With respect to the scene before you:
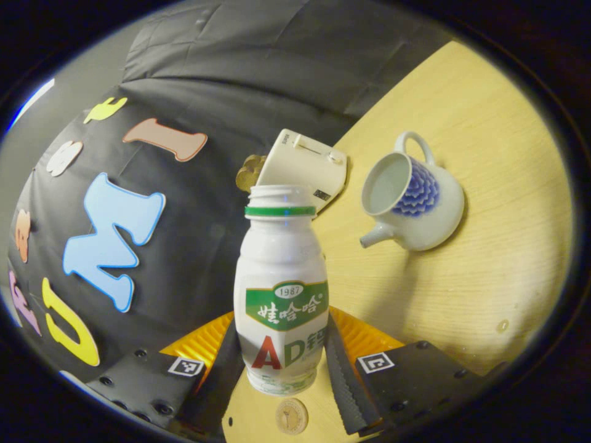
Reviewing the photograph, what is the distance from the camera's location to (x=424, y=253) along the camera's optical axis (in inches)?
6.15

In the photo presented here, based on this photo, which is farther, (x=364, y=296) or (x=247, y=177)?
(x=247, y=177)

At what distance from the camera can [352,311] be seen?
0.209 metres

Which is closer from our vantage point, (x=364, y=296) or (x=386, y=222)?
(x=386, y=222)

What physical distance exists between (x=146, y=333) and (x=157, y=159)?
22.96 inches

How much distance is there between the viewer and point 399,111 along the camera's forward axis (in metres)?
0.302

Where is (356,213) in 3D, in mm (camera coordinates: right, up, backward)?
(102, 16, -320)

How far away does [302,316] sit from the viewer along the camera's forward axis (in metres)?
0.090

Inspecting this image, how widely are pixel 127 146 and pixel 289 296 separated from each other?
72.1 centimetres

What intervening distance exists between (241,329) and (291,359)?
3.6cm

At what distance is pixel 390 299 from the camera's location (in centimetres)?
16.6

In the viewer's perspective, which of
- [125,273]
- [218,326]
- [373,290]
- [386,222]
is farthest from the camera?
[125,273]

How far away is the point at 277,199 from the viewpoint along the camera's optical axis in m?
0.095

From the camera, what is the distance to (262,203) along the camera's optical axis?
0.313 feet

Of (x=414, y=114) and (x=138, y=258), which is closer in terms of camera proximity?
(x=414, y=114)

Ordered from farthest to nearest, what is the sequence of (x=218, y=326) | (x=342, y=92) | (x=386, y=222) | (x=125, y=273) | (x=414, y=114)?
1. (x=342, y=92)
2. (x=125, y=273)
3. (x=414, y=114)
4. (x=386, y=222)
5. (x=218, y=326)

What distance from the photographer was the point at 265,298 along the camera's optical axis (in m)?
0.087

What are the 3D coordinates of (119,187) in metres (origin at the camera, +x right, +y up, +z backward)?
(-0.497, 0.115, -0.393)

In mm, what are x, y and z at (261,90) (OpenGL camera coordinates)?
(-110, 550, -570)

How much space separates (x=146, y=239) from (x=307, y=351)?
49.8 centimetres

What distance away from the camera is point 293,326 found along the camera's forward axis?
0.088 meters
